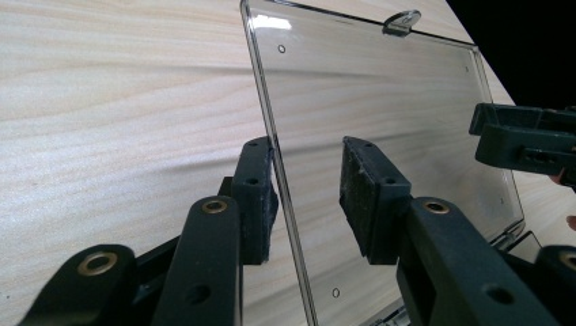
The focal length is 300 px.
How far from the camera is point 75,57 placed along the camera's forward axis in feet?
0.465

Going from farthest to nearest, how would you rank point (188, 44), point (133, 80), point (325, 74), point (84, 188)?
1. point (325, 74)
2. point (188, 44)
3. point (133, 80)
4. point (84, 188)

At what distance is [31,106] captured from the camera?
124mm

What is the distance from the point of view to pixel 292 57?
0.218 m

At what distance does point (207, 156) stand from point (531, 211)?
0.339 meters

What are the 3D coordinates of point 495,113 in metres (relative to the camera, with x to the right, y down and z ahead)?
(0.143, -0.034, 0.202)

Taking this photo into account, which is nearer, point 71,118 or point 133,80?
point 71,118

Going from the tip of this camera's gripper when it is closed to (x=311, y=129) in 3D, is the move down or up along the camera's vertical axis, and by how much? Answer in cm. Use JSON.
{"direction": "up", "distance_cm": 2.4}

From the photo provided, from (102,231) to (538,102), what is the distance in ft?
1.968

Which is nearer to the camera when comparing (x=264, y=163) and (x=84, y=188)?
(x=264, y=163)

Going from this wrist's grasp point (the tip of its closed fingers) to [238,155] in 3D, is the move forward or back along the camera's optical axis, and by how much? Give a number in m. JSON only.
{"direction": "forward", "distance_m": 0.052}

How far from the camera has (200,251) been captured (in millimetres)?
61

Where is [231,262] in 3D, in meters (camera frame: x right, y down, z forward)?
(-0.011, 0.020, 0.058)

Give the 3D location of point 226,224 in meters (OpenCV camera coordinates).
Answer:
(-0.015, 0.014, 0.069)

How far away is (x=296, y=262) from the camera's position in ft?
0.496

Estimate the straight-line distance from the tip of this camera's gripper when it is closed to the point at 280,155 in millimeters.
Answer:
67

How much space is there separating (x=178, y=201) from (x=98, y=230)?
3.3 centimetres

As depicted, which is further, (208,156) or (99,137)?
(208,156)

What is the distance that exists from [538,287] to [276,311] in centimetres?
10.5

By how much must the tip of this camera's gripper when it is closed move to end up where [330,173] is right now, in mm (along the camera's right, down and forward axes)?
(17, 4, 78)

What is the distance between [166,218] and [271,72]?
0.119 meters

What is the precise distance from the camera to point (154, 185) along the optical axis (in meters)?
0.134

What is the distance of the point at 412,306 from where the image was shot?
0.069 meters

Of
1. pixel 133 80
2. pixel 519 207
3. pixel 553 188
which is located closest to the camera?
pixel 133 80

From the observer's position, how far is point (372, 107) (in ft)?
0.793

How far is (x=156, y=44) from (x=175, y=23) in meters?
0.023

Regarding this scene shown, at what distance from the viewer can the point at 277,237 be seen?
0.153m
